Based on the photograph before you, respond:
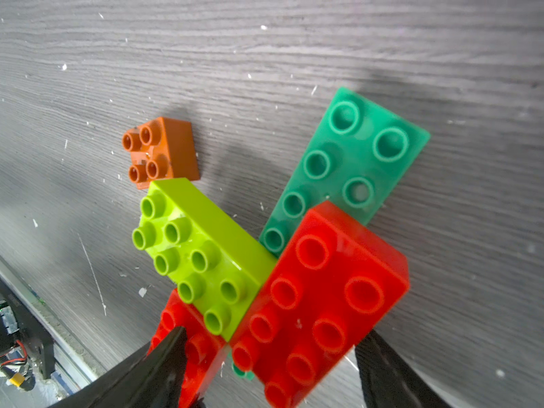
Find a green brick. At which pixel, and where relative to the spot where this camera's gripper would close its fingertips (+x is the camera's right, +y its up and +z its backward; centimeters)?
(350,166), offset (2.4, 6.3, 2.0)

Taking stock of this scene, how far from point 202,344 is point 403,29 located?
0.441ft

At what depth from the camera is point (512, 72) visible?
0.069 meters

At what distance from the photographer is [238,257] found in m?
0.086

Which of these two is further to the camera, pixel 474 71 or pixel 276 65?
pixel 276 65

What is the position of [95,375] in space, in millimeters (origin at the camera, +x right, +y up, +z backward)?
(-199, -181, -259)

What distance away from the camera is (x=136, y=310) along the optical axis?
19.8 centimetres

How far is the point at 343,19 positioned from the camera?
0.089m

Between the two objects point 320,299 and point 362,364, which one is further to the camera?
point 362,364

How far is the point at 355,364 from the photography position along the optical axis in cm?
10.9

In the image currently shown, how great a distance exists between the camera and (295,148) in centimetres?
10.6

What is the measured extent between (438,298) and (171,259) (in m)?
0.109

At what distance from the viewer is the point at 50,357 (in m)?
0.313

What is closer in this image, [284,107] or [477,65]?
[477,65]

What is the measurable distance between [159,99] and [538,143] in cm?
17.5

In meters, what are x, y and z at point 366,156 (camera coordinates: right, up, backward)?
(0.030, 0.014, -0.073)

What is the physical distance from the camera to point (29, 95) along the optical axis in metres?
0.229

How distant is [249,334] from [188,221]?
0.153 feet
